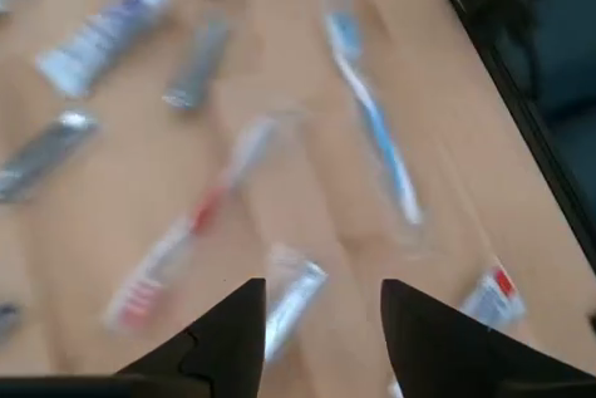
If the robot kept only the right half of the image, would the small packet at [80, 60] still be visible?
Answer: no
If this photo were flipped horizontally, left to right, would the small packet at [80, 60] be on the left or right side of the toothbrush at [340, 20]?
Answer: right
